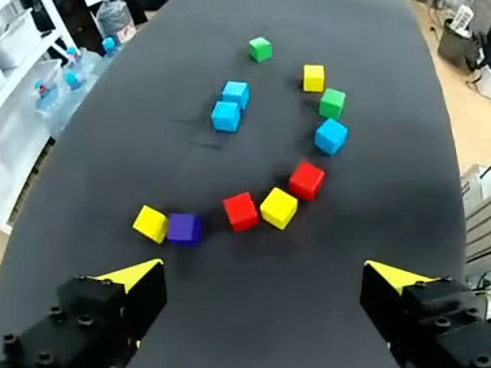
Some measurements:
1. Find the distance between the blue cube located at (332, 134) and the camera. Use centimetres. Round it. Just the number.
33
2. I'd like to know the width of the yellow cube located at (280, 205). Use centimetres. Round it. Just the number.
3
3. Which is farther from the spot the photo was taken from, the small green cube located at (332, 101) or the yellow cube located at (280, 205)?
small green cube
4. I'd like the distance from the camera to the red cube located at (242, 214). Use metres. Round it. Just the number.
0.29
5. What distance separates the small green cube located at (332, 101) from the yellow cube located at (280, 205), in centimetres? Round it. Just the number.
17
